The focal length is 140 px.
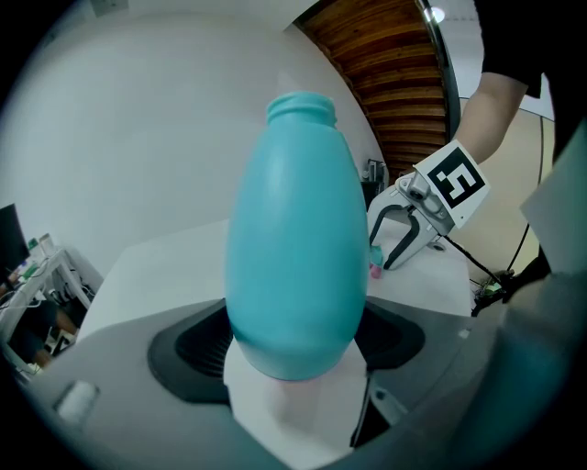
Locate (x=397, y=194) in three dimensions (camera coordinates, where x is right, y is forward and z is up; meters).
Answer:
(0.156, 0.174, 0.056)

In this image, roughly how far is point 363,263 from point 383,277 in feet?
0.581

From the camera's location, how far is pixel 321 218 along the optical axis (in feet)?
0.179

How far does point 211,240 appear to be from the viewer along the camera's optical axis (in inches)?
12.89

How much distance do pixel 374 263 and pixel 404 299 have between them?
0.236 ft

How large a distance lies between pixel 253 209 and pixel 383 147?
318.6 cm

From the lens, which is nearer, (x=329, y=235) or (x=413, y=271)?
(x=329, y=235)

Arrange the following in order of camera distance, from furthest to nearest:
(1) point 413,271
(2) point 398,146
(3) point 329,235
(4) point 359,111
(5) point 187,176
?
(2) point 398,146, (4) point 359,111, (5) point 187,176, (1) point 413,271, (3) point 329,235

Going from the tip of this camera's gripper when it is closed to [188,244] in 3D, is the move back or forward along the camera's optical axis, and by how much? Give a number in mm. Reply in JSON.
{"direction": "forward", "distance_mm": 195}

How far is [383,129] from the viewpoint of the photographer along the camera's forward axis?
174.7cm

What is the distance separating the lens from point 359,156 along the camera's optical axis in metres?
1.859

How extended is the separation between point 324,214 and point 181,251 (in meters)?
0.357

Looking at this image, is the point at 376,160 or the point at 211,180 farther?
the point at 376,160

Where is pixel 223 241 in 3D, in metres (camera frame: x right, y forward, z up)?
(-0.172, 0.320, -0.025)

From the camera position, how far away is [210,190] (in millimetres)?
923

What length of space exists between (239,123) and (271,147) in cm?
118.9

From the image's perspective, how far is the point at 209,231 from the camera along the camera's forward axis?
1.219 ft

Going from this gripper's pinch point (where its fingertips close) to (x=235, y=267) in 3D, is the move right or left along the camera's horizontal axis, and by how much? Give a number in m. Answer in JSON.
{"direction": "left", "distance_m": 0.034}

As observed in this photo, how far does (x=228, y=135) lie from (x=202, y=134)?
194 millimetres

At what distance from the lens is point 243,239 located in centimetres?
5.7

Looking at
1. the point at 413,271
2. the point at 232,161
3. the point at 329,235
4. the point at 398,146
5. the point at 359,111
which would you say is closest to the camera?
the point at 329,235

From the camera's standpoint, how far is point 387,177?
107.26 inches

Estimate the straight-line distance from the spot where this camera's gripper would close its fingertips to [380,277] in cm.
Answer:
15.0

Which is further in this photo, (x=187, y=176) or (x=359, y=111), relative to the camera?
(x=359, y=111)

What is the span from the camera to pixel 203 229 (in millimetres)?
386

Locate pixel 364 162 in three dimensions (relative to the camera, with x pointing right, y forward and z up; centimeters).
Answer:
(118.1, 199.5, 115.5)

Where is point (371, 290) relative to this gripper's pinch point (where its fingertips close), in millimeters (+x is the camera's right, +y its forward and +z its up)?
(101, 58, -28)
